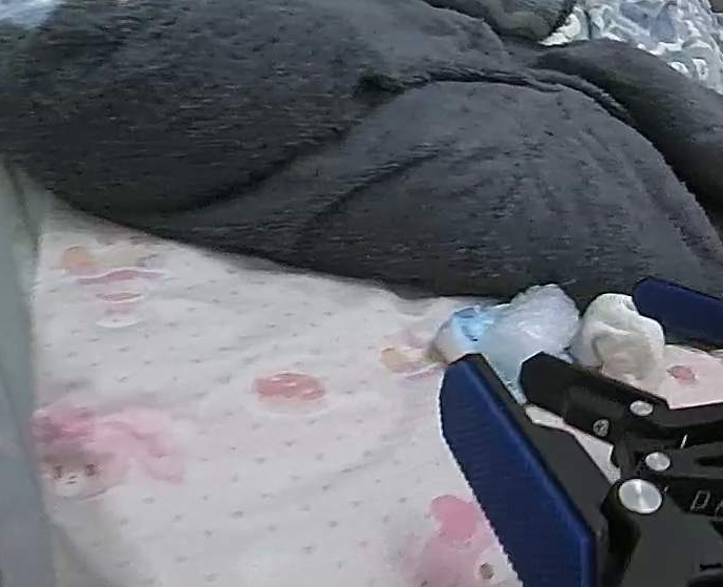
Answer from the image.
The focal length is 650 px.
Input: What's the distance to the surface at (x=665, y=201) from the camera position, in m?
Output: 0.429 m
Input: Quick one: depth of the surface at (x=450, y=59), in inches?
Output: 16.3 in
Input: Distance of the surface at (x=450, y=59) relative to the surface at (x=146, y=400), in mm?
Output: 297 mm
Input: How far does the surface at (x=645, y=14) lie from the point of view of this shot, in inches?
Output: 37.9 in
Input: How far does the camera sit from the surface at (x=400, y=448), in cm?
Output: 27.1 cm
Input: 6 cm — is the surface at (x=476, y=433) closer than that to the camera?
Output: no
